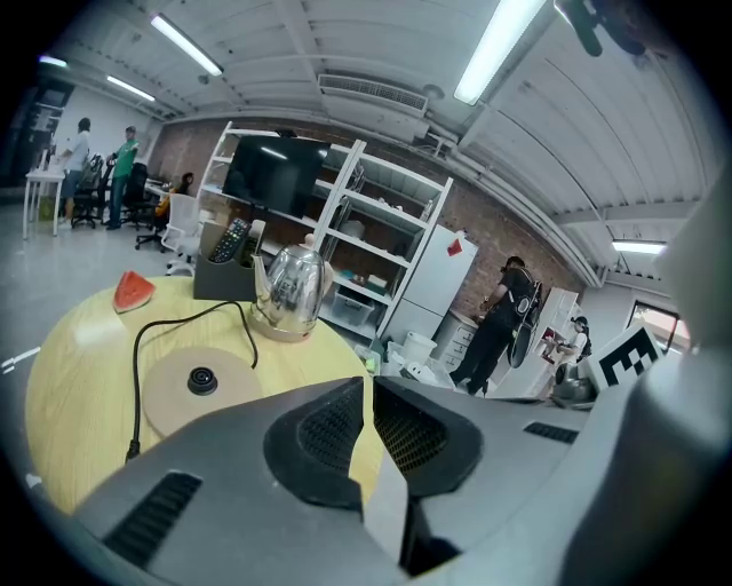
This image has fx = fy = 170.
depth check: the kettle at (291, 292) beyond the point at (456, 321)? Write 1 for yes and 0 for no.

0

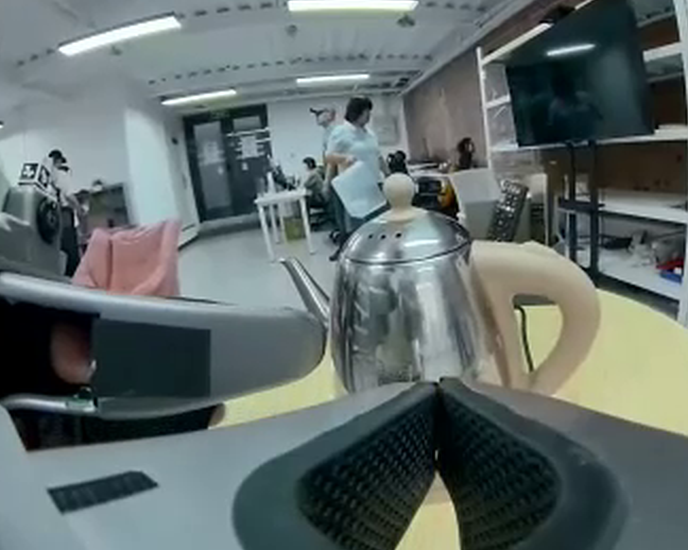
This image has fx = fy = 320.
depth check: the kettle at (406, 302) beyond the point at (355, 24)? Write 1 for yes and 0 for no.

0

